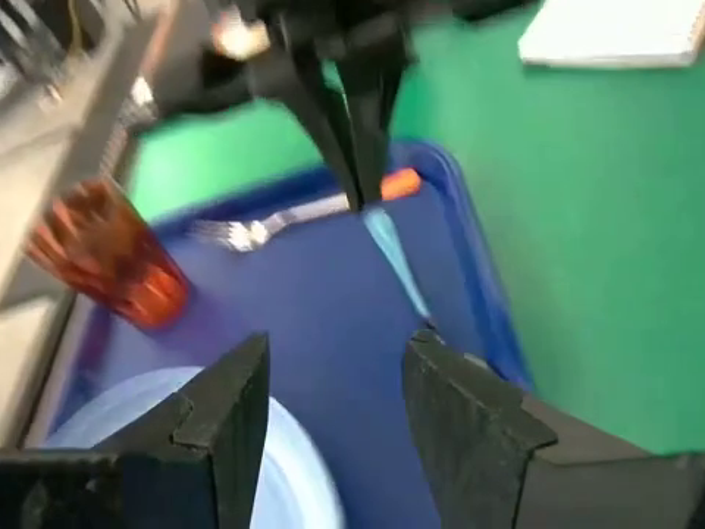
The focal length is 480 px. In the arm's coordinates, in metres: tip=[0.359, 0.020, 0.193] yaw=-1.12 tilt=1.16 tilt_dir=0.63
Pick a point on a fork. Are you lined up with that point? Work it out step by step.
Fork: pixel (303, 216)
Going straight down, the gripper lands: below the picture
Error right in the picture ≈ -0.070 m
Error up in the picture ≈ 0.268 m
Picture right, in the arm's axes = (cos(yaw), sin(yaw)) = (cos(-1.12), sin(-1.12)) = (0.436, -0.900)
Picture up, in the arm's axes = (-sin(yaw), cos(yaw)) = (0.900, 0.436)
Move = error right * picture right + error up * picture up = -0.070 * (0.436, -0.900) + 0.268 * (0.900, 0.436) = (0.211, 0.180) m
Target = tip + move = (0.359, 0.020) + (0.211, 0.180) = (0.570, 0.200) m
Distance to move = sqrt(0.211^2 + 0.180^2) = 0.277 m
Lined up (within 0.02 m)? 0.277 >= 0.02, so no
